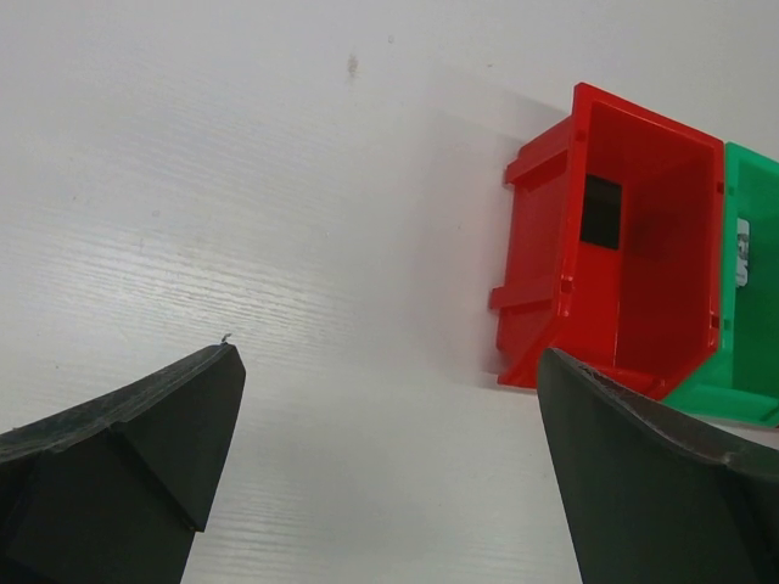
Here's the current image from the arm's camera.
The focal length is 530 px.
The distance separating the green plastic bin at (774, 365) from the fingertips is 0.381 metres.
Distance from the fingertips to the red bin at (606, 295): 0.290 metres.
